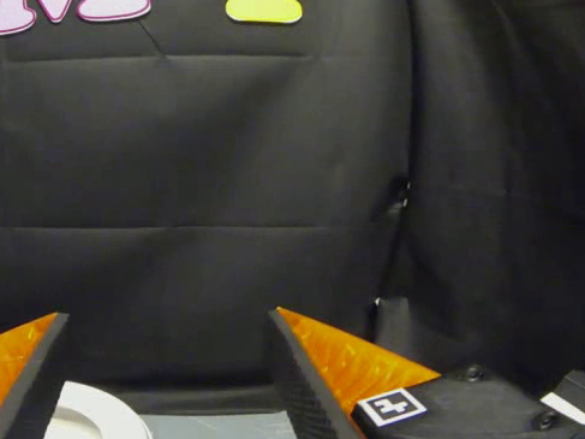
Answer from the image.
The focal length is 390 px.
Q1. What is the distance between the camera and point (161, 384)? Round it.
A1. The estimated depth of point (161, 384) from the camera is 81 cm.

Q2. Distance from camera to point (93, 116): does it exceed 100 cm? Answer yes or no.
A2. No

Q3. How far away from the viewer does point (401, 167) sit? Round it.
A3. The estimated depth of point (401, 167) from the camera is 81 cm.

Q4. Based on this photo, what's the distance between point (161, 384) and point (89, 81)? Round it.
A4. The direct distance between point (161, 384) and point (89, 81) works out to 77 cm.

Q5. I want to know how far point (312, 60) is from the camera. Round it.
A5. The camera's distance to point (312, 60) comes out to 70 cm.

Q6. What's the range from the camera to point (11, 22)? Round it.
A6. Point (11, 22) lies at roughly 53 cm from the camera.

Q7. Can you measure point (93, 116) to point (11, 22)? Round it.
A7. A straight line from point (93, 116) to point (11, 22) would be 30 cm long.

